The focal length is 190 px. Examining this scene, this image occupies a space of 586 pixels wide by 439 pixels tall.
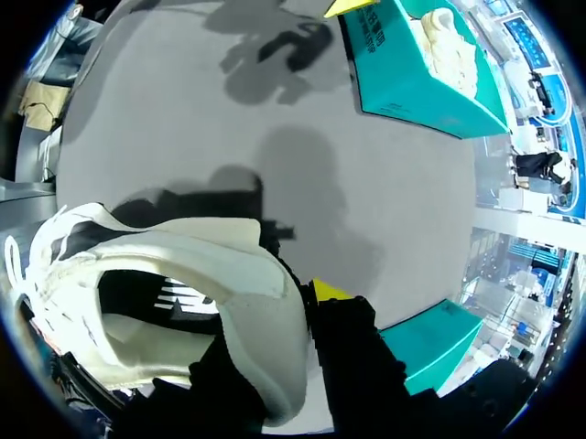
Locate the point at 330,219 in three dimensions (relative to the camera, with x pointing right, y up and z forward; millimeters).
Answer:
(45, -12, 266)

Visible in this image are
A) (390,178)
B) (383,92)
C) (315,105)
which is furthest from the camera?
(390,178)

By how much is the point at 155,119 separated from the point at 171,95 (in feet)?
0.137

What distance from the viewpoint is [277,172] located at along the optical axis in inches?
9.66

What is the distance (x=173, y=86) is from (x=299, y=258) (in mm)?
318

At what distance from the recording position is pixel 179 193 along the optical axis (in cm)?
22.3

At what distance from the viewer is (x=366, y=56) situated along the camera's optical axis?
0.668 ft

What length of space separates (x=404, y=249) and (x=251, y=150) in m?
0.293

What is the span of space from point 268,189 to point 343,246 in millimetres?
134

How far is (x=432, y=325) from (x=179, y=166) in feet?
1.781

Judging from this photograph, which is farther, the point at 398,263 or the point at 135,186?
the point at 398,263

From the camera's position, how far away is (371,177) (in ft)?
0.888

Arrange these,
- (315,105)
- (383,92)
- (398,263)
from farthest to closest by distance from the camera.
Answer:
(398,263) → (315,105) → (383,92)

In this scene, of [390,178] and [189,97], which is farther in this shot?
[390,178]

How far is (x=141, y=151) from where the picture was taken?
0.202 meters

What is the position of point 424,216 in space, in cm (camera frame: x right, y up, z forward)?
(23.2, -1.0, 30.1)

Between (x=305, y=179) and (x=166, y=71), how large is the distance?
0.284m

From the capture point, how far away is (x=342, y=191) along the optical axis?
0.869 feet

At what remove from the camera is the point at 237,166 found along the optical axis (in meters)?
0.235

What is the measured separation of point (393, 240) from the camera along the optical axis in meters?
0.292

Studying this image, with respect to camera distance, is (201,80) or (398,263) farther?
(398,263)

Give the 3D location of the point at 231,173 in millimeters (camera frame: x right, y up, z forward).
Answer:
(-84, 48, 234)

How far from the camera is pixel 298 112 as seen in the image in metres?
0.240
